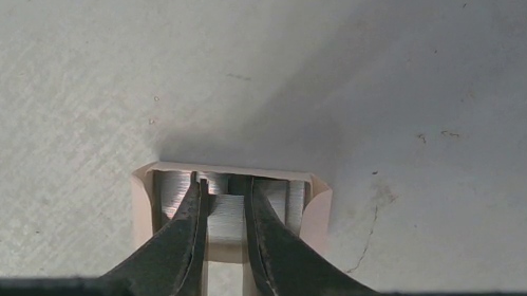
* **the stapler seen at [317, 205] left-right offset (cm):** 3.0 to the right
